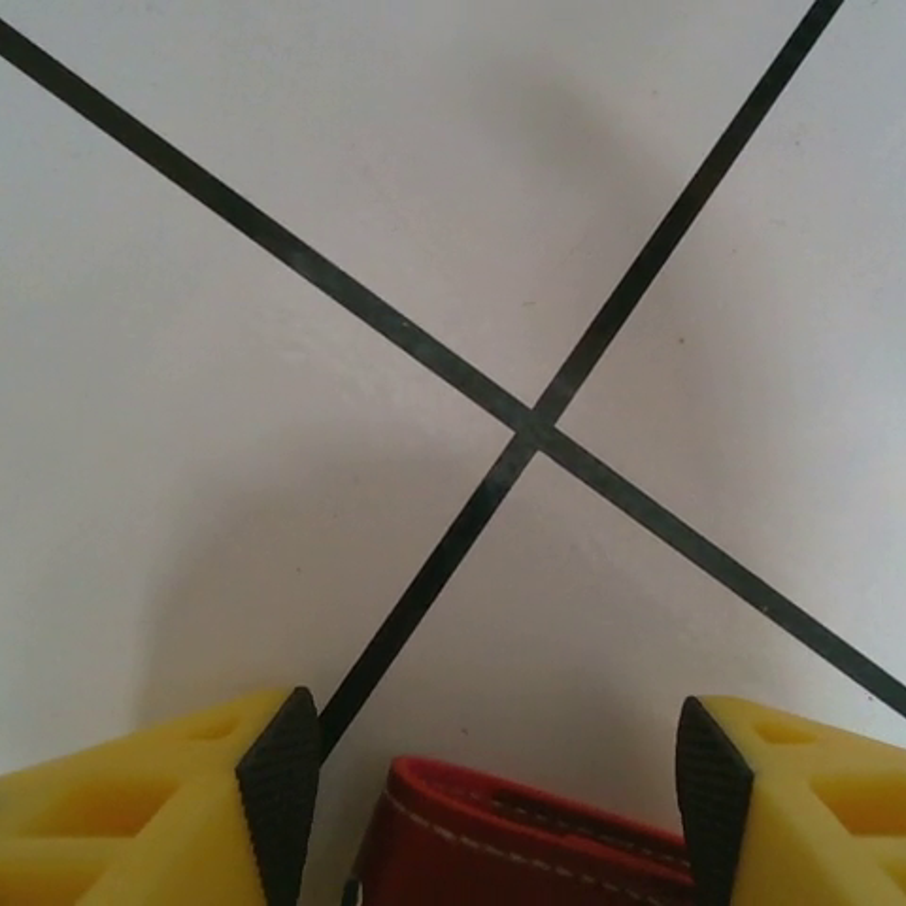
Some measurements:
The lateral and vertical move bringing the gripper in line with the red cover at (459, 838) is 5 mm left and 6 mm down.
